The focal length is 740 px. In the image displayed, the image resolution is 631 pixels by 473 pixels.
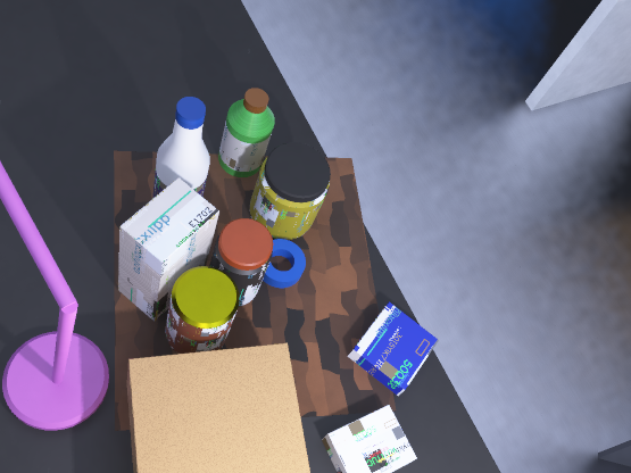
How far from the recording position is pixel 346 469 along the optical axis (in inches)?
32.92

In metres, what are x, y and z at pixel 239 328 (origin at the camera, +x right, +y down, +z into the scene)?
(-0.094, 0.113, 0.919)

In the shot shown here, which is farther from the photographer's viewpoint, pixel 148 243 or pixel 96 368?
pixel 96 368

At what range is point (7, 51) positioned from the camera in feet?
3.379

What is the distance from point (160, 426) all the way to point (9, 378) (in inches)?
7.41

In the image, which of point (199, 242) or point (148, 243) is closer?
point (148, 243)

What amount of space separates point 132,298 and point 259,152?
0.827ft

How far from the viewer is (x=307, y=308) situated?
954 mm

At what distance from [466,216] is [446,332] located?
37.7 cm

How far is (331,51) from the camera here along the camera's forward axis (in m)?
2.312

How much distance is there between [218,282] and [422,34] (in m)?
1.834

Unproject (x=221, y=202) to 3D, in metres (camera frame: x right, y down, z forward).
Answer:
(-0.126, -0.045, 0.997)

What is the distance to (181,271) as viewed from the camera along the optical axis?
84.1cm

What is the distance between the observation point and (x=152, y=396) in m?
0.766

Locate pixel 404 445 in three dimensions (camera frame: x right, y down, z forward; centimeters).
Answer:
(10.4, 24.4, 86.5)

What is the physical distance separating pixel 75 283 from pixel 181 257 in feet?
0.574

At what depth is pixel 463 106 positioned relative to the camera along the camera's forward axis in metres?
2.337

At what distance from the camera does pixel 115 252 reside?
0.928 meters

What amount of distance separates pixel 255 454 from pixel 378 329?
24.5 cm

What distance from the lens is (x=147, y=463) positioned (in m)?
0.734
